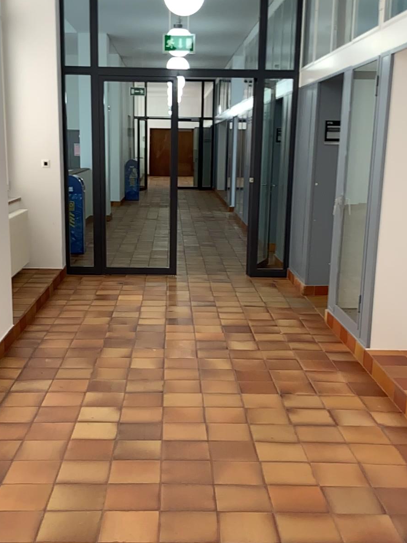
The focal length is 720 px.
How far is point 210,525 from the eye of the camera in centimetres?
299

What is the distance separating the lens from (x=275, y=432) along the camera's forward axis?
3991 mm

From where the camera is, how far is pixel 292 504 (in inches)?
126

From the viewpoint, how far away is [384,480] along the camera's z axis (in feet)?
11.3

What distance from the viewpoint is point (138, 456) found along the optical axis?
143 inches

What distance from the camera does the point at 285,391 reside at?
4631 mm
